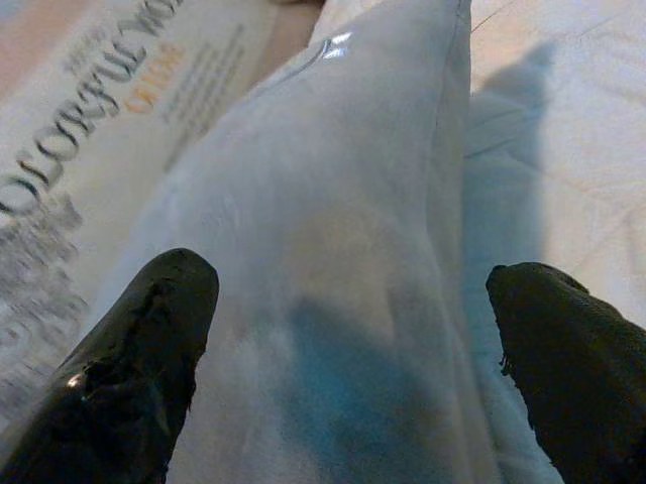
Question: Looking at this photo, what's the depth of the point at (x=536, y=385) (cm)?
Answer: Its depth is about 8.1 centimetres.

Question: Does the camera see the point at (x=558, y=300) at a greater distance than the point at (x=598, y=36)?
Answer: Nope.

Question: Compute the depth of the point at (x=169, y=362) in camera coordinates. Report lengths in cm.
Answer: Its depth is about 7.2 centimetres.

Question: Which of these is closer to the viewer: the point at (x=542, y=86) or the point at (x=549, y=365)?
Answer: Closer: the point at (x=549, y=365)

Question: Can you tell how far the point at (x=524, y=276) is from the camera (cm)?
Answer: 9.5 centimetres, roughly.

